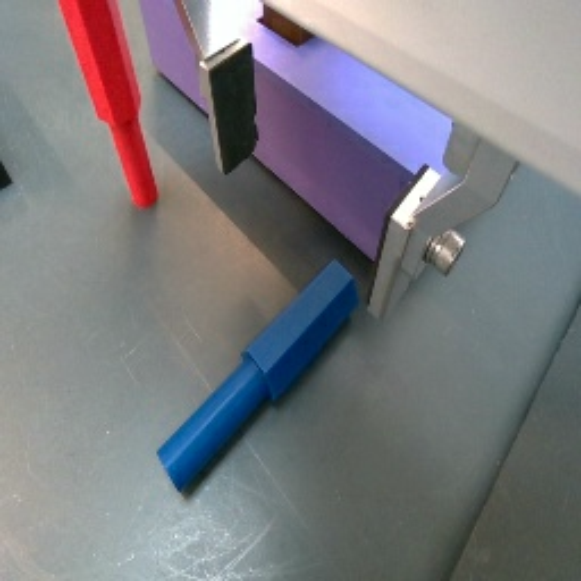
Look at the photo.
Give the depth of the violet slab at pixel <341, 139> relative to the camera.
about 16.8 centimeters

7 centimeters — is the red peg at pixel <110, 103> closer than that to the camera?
no

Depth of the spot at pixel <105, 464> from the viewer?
about 14.4 centimeters

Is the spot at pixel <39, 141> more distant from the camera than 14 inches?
no

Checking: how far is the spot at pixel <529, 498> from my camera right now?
about 12.4 centimeters

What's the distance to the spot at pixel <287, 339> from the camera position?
about 14.9 centimeters

